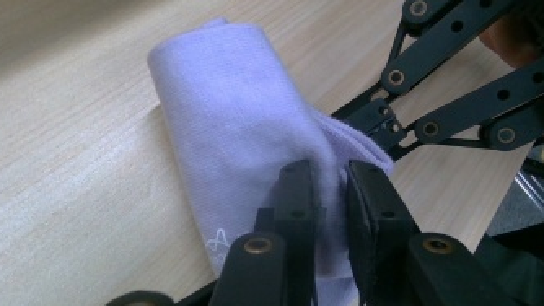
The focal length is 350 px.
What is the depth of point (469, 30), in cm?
10.7
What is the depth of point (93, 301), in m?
0.11
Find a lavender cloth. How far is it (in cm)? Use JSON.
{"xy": [245, 126], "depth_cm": 8.8}
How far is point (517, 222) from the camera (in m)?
0.94
